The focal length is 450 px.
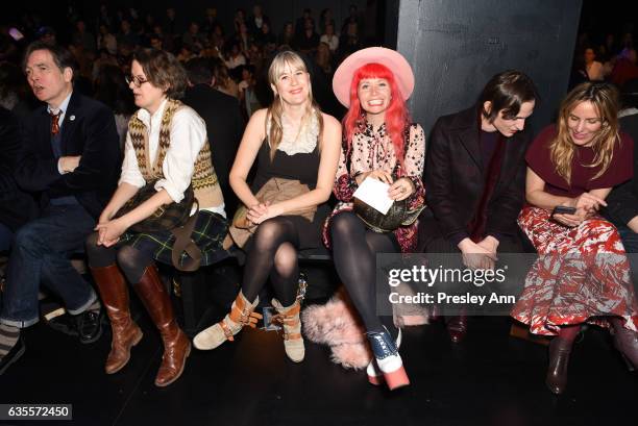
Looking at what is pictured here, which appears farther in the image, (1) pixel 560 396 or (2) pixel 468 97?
(2) pixel 468 97

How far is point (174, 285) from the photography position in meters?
3.02

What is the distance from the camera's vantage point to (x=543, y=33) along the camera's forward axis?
2.89m

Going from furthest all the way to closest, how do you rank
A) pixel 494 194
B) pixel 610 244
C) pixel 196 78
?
pixel 196 78 > pixel 494 194 > pixel 610 244

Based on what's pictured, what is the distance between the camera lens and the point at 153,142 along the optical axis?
2398 mm

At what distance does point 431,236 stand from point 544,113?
1294 millimetres

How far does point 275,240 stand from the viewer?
223 centimetres

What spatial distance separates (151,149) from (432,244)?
5.29 ft

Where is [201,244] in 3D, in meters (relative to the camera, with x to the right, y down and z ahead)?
(-0.63, 0.17, 2.44)

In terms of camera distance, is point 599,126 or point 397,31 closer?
point 599,126

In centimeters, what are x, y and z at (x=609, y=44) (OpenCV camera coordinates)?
(630, -367, 982)

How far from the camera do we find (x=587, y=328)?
274cm

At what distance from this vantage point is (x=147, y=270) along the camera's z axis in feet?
7.50

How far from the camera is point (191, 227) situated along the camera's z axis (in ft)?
7.86

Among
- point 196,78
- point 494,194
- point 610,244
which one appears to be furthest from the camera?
point 196,78

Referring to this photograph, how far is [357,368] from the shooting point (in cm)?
241

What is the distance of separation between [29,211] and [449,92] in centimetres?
272

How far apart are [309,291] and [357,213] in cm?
103

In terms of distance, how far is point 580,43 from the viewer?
820cm

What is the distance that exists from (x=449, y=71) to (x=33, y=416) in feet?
9.84

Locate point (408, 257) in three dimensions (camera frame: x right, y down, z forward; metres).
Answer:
(0.50, 0.25, 2.53)

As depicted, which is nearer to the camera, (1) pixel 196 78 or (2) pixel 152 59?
(2) pixel 152 59

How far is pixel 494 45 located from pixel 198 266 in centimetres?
229
